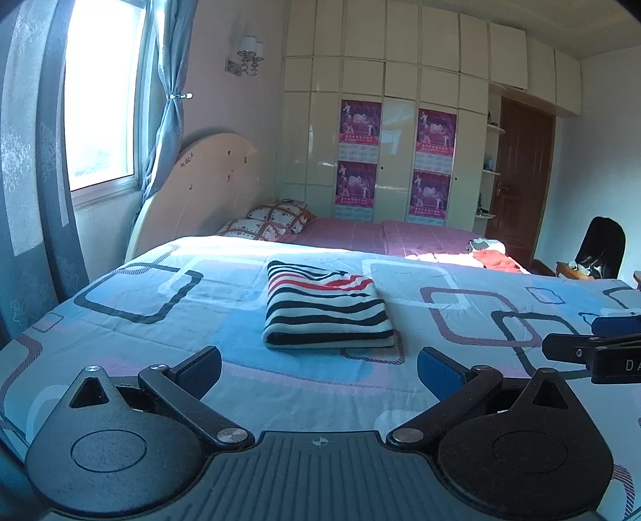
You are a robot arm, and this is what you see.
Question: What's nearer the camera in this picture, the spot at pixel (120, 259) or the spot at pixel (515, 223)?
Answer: spot at pixel (120, 259)

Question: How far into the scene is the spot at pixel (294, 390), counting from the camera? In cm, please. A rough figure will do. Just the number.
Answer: 39

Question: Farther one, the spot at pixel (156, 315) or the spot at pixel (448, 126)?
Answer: spot at pixel (448, 126)

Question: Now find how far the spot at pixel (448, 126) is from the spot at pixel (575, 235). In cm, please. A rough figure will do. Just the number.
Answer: 192

